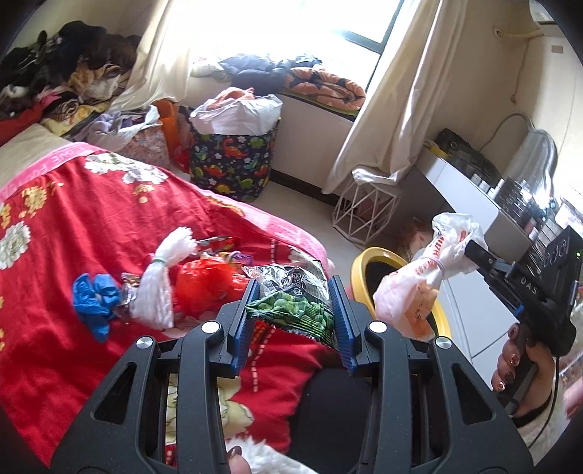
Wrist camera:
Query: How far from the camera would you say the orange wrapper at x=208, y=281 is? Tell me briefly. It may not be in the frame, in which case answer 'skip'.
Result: 22.2 centimeters or so.
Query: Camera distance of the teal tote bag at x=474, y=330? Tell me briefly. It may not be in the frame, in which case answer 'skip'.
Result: skip
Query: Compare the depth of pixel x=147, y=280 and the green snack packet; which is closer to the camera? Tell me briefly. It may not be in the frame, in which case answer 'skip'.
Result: It looks like the green snack packet is nearer.
